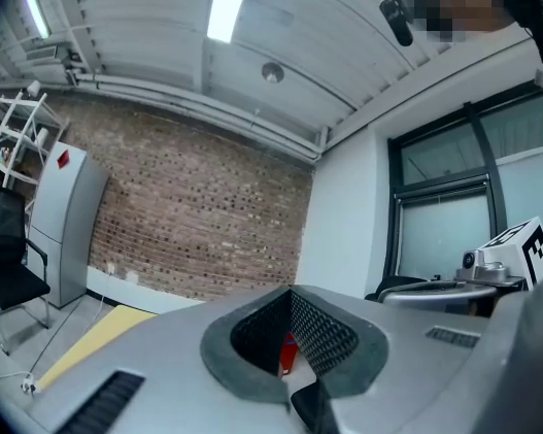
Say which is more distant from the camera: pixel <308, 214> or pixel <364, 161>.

Pixel <308, 214>.

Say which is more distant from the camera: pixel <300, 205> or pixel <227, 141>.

Pixel <300, 205>.

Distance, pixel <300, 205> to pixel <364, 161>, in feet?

3.5 feet.

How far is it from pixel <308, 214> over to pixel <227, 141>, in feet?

4.9 feet.

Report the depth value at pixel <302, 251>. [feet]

6.9 feet.

